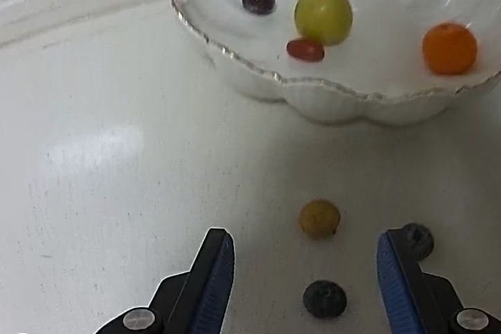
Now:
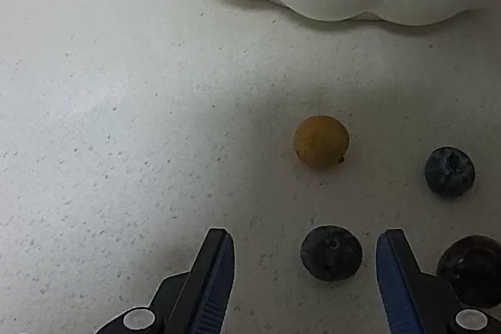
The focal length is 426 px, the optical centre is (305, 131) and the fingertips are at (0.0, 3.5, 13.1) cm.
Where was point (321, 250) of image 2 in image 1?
[317, 297]
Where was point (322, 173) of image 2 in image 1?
[320, 242]
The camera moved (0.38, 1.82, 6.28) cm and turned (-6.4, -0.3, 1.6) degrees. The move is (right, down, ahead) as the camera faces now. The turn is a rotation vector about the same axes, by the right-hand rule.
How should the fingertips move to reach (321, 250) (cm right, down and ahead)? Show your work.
In image 1: (317, 297)
Lens distortion: small
Corrected for the turn = (317, 297) rotated by (6.4, 0.3, -1.6) degrees = (323, 244)
Parallax in y = 244 − 250 = -6 px, too small to triangulate
Depth by eye ≈ 14.8 cm
Right of the camera = (x − centre x) × depth ÷ focal length = (321 − 305) × 14.8 ÷ 426 = 0.6 cm
Down from the camera = (y − centre y) × depth ÷ focal length = (250 − 131) × 14.8 ÷ 426 = 4.1 cm
From the fingertips = (right, down, depth) − fingertips = (0.6, 4.1, 14.8) − (0.0, 3.5, 13.1) = (0.6, 0.6, 1.7) cm
Would closing now pinch that exact spot? maybe
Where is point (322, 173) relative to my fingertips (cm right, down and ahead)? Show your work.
In image 1: (320, 242)
Lens distortion: too large to triangulate
Depth by eye ≈ 18.2 cm
Right of the camera = (x − centre x) × depth ÷ focal length = (322 − 305) × 18.2 ÷ 426 = 0.7 cm
Down from the camera = (y − centre y) × depth ÷ focal length = (173 − 131) × 18.2 ÷ 426 = 1.8 cm
From the fingertips = (right, down, depth) − fingertips = (0.7, 1.8, 18.2) − (0.0, 3.5, 13.1) = (0.7, -1.7, 5.1) cm
Would closing now pinch that exact spot? no
